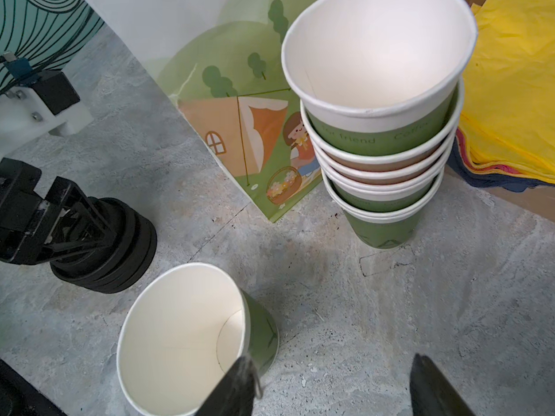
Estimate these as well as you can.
**nearer the camera? the surface at (541, 368) or the surface at (336, 124)**
The surface at (336, 124) is the nearer one.

**i need the depth for the surface at (141, 44)
In meters, please.**
It's 0.17 m away.

**From the camera, how far is the surface at (166, 12)? In meters, please.**
Roughly 0.17 m from the viewpoint.

**Let me know the depth of the surface at (254, 358). In meters, please.**
It's 0.23 m away.

**What's the camera depth reading for the surface at (230, 356)? In meters, please.**
About 0.30 m.

**Guess how far the surface at (537, 223) is from the lens. In meters, please.**
Its depth is about 0.25 m.

